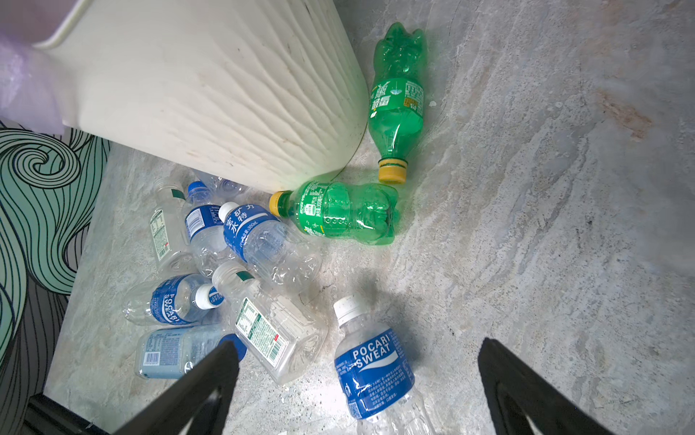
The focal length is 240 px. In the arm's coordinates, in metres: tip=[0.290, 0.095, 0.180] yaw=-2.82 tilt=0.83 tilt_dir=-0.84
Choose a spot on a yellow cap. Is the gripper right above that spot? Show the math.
Yellow cap: pixel (392, 166)
Going straight down, the gripper lands at: (422, 313)
Gap right in the picture ≈ -0.014 m
Gap up in the picture ≈ 0.136 m
Picture right, in the arm's axes = (cos(yaw), sin(yaw)) = (cos(-2.82), sin(-2.82)) = (-0.949, -0.316)
Picture up, in the arm's axes = (-sin(yaw), cos(yaw)) = (0.316, -0.949)
Move = gap right * picture right + gap up * picture up = -0.014 * (-0.949, -0.316) + 0.136 * (0.316, -0.949) = (0.056, -0.125) m
New position = tip + move = (0.290, 0.095) + (0.056, -0.125) = (0.346, -0.030) m
Length of the move = sqrt(0.056^2 + (-0.125)^2) = 0.137 m
Lined up (within 0.02 m)? 0.137 >= 0.02, so no
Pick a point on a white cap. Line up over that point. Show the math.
White cap: pixel (348, 307)
Going straight down, the gripper lands at: (422, 313)
Gap right in the picture ≈ -0.062 m
Gap up in the picture ≈ 0.007 m
Picture right, in the arm's axes = (cos(yaw), sin(yaw)) = (cos(-2.82), sin(-2.82)) = (-0.949, -0.316)
Picture up, in the arm's axes = (-sin(yaw), cos(yaw)) = (0.316, -0.949)
Move = gap right * picture right + gap up * picture up = -0.062 * (-0.949, -0.316) + 0.007 * (0.316, -0.949) = (0.061, 0.013) m
New position = tip + move = (0.290, 0.095) + (0.061, 0.013) = (0.351, 0.108) m
Length of the move = sqrt(0.061^2 + 0.013^2) = 0.062 m
Lined up already (within 0.02 m)? 0.062 >= 0.02, so no
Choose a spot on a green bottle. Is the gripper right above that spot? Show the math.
Green bottle: pixel (336, 210)
Going straight down, the gripper lands at: (422, 313)
Gap right in the picture ≈ -0.070 m
Gap up in the picture ≈ 0.095 m
Picture right, in the arm's axes = (cos(yaw), sin(yaw)) = (cos(-2.82), sin(-2.82)) = (-0.949, -0.316)
Picture up, in the arm's axes = (-sin(yaw), cos(yaw)) = (0.316, -0.949)
Move = gap right * picture right + gap up * picture up = -0.070 * (-0.949, -0.316) + 0.095 * (0.316, -0.949) = (0.096, -0.068) m
New position = tip + move = (0.290, 0.095) + (0.096, -0.068) = (0.386, 0.027) m
Length of the move = sqrt(0.096^2 + (-0.068)^2) = 0.118 m
Lined up (within 0.02 m)? 0.118 >= 0.02, so no
